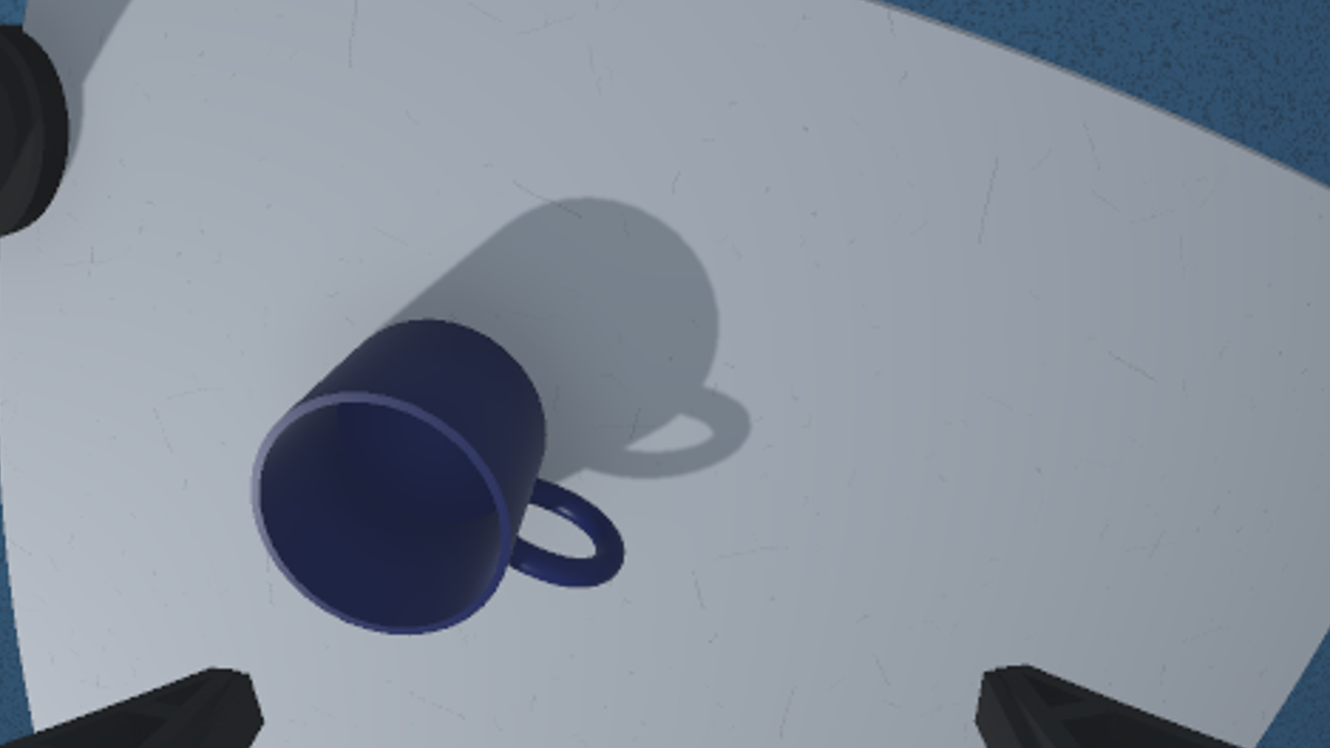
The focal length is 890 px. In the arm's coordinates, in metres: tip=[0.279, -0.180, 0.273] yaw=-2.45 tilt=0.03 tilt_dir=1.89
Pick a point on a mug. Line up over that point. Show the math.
Mug: at (412, 491)
Spot straight below the gripper: (655, 286)
Error right in the picture ≈ -0.097 m
Error up in the picture ≈ -0.078 m
Picture right, in the arm's axes = (cos(yaw), sin(yaw)) = (cos(-2.45), sin(-2.45)) = (-0.770, -0.638)
Picture up, in the arm's axes = (-sin(yaw), cos(yaw)) = (0.638, -0.770)
Move = error right × picture right + error up × picture up = -0.097 × (-0.770, -0.638) + (-0.078) × (0.638, -0.770) = (0.025, 0.122) m
Target = tip + move = (0.279, -0.180) + (0.025, 0.122) = (0.304, -0.058) m
Length of the move = √(0.025² + 0.122²) = 0.125 m
Already lined up (within 0.02 m)? 0.125 ≥ 0.02, so no
